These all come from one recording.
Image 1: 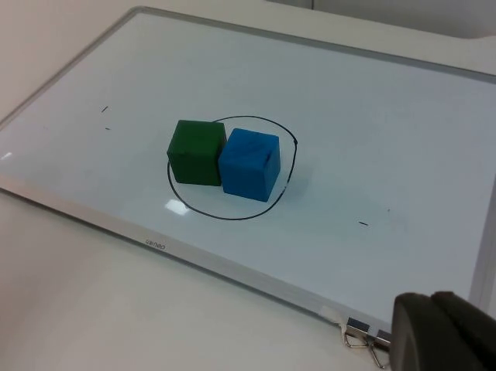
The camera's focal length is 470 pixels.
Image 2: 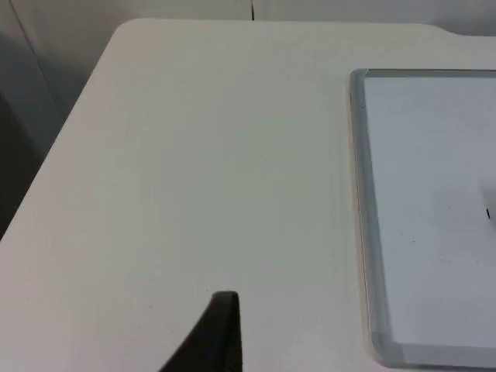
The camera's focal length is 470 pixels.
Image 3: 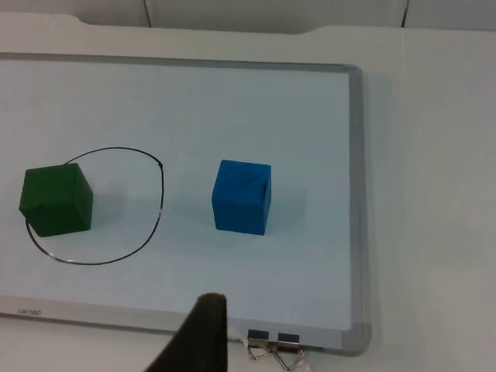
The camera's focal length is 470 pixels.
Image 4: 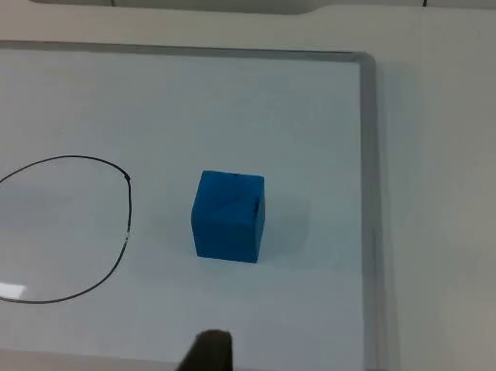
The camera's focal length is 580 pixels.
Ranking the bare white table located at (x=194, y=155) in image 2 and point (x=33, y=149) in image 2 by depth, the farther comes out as point (x=33, y=149) in image 2.
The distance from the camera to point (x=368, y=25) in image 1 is seventy centimetres.
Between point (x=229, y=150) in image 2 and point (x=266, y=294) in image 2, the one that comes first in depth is point (x=266, y=294) in image 2.
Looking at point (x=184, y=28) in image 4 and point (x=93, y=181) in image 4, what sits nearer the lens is point (x=93, y=181) in image 4.
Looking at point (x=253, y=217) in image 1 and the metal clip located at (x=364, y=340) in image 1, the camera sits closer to the metal clip located at (x=364, y=340) in image 1.
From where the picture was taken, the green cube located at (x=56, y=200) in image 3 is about forty-four centimetres away.
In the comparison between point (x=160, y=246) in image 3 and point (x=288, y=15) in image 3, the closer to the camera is point (x=160, y=246) in image 3.
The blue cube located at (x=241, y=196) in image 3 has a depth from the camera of forty-three centimetres.
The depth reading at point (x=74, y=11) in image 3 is seventy-eight centimetres.
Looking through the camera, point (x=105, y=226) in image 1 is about forty-nine centimetres away.
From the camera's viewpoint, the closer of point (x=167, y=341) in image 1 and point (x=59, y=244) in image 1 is point (x=167, y=341) in image 1.
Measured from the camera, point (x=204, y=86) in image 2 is sixty-two centimetres away.
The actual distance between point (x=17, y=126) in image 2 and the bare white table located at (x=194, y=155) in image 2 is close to fifty-six centimetres.
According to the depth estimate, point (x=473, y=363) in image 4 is forty centimetres from the camera.
